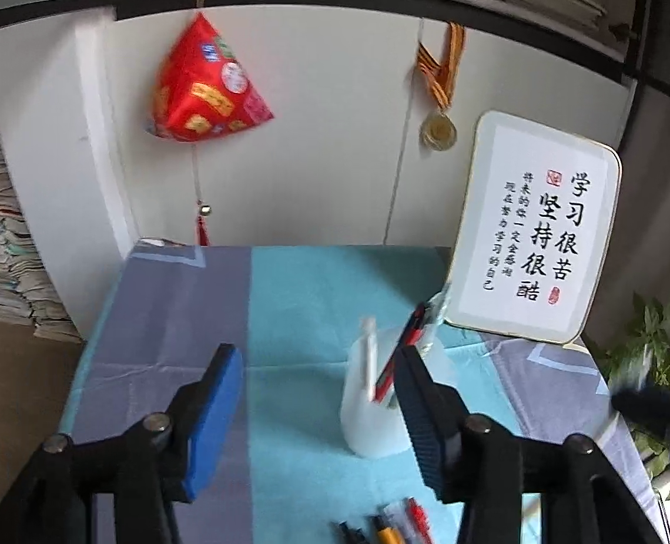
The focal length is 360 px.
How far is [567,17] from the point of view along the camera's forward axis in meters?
0.524

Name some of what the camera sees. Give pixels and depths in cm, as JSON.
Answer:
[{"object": "red-and-black pen", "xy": [412, 328], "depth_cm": 25.1}, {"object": "table", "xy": [180, 325], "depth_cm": 35.5}, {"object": "translucent white pen cup", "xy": [368, 419], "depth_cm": 23.4}, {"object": "red pouch", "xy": [209, 84], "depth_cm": 40.3}, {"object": "framed calligraphy board", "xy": [538, 231], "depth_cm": 35.0}]

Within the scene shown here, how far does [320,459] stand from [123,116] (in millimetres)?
609

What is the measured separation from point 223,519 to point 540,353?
0.369 metres

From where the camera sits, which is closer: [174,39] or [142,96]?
[174,39]

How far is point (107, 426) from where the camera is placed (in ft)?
0.833

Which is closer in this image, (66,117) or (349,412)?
(349,412)

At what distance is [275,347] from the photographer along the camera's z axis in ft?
1.154

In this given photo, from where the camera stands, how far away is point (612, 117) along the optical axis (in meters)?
0.570

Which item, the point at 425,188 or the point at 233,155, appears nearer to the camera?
the point at 233,155

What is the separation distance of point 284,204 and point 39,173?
495 mm

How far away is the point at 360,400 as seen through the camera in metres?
0.230

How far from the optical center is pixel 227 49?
43.2cm

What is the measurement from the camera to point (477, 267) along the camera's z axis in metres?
0.371

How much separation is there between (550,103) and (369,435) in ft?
2.219

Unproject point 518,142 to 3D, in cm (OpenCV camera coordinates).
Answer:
(19.6, -13.6, 33.0)

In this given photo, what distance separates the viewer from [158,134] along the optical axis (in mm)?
507

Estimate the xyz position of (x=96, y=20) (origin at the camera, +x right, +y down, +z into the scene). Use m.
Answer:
(-0.386, -0.409, 0.382)
